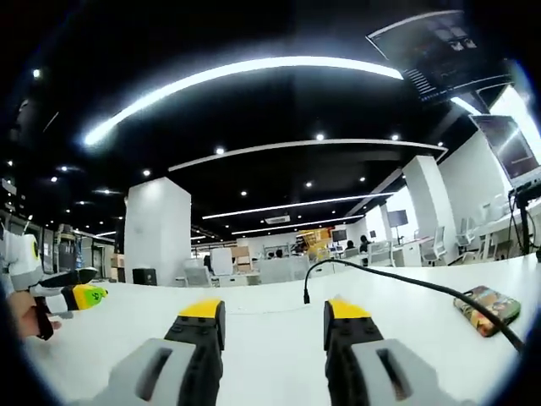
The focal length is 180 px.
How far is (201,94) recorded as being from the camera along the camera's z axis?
6.087 ft

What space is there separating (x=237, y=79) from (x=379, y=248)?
299.5 cm

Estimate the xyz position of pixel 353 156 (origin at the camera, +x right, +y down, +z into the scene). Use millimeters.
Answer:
(1774, -1292, 3498)

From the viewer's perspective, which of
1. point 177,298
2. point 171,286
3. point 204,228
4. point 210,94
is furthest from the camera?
point 204,228

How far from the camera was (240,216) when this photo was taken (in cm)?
545.7

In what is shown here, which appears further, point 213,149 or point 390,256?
point 213,149

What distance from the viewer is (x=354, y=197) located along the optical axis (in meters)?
5.177

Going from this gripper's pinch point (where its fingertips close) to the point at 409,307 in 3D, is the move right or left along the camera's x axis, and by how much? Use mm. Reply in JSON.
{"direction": "right", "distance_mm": 253}

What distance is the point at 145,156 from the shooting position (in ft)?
8.859

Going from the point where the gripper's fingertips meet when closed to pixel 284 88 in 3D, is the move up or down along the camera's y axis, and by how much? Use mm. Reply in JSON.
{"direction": "up", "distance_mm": 1757}

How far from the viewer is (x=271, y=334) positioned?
284 millimetres

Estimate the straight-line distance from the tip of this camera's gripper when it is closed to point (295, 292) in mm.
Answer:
606

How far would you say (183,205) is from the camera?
10.690ft

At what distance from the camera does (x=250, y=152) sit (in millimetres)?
3291

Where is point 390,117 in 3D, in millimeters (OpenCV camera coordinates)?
(2107, -1760, 2347)

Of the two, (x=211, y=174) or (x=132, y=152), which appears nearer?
(x=132, y=152)

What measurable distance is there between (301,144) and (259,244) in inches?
145.00

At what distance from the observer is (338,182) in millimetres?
4738

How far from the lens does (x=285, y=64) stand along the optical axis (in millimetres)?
1221

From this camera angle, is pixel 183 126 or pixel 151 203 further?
pixel 151 203

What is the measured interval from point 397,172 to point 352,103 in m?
3.097

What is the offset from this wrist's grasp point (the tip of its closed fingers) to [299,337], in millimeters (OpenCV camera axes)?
(34, 156, 124)

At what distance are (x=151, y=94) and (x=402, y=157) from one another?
5086 mm

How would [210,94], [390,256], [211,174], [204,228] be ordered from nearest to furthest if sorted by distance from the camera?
[210,94] < [390,256] < [211,174] < [204,228]

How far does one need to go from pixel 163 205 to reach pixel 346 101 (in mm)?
3380

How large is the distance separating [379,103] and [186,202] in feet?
13.400

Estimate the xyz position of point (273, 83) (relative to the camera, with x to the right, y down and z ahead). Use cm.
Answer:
(0.5, -171.7, 187.1)
